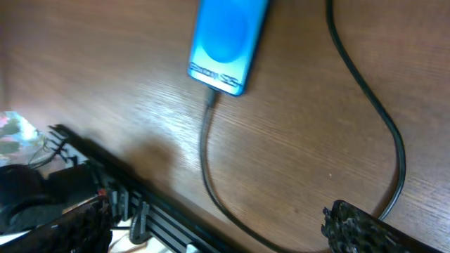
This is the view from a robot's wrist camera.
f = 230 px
TCP approach offset of the phone @ (230, 18): 168 mm
the phone @ (230, 18) lateral position vs fingertips: 6 mm right
Hand cam up/down from the gripper axis for the phone @ (230, 18): Up
